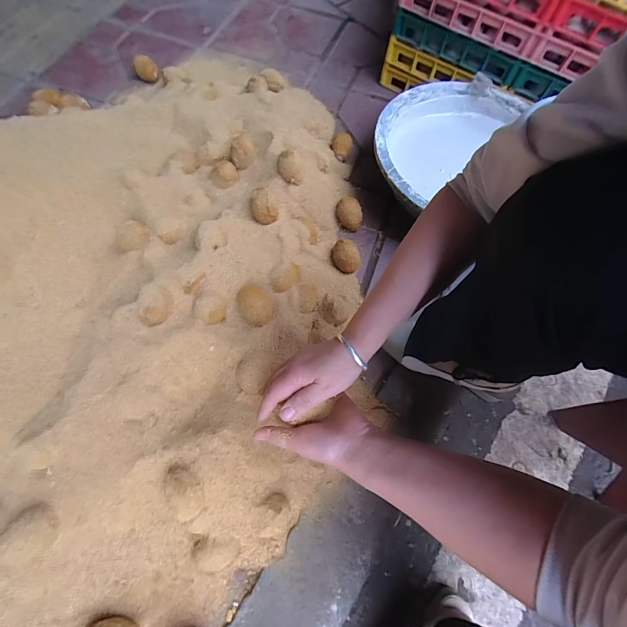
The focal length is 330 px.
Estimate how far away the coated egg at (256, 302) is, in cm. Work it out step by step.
Edge pixels: (254, 282), (254, 326)
Actual size: about 7.0 cm
Apparent size = 326 - 282 = 44 px
Distance from the camera = focal length * actual size / apparent size = 330 * 7.0 / 44 = 52.5 cm
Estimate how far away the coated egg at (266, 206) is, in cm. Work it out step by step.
Edge pixels: (263, 187), (263, 225)
Actual size: about 6.6 cm
Apparent size = 225 - 187 = 38 px
Distance from the camera = focal length * actual size / apparent size = 330 * 6.6 / 38 = 57.3 cm
